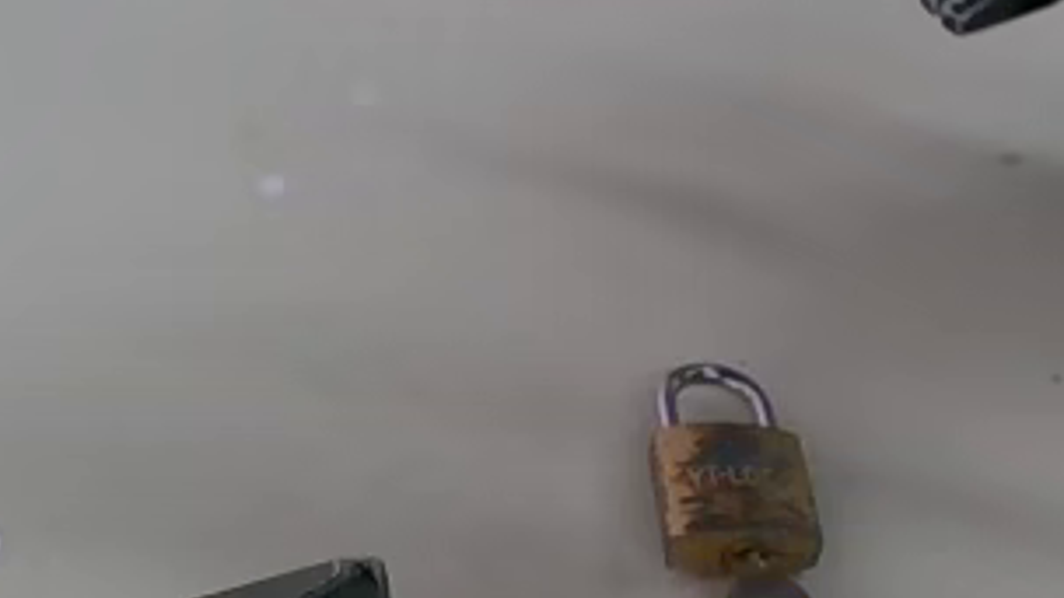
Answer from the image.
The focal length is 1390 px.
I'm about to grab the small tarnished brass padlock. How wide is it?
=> It's about 22 mm across.
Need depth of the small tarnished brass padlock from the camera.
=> The depth is 198 mm.
